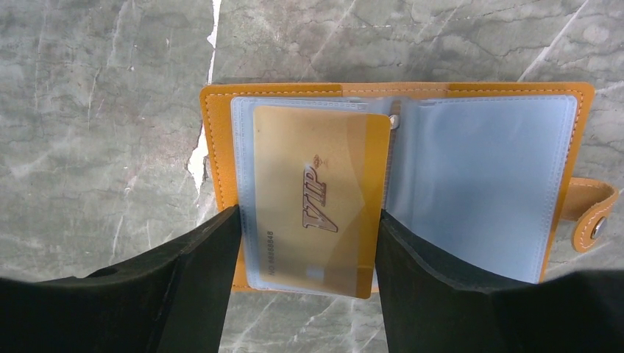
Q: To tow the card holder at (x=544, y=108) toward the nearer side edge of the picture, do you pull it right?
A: yes
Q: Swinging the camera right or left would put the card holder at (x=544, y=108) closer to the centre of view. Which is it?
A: right
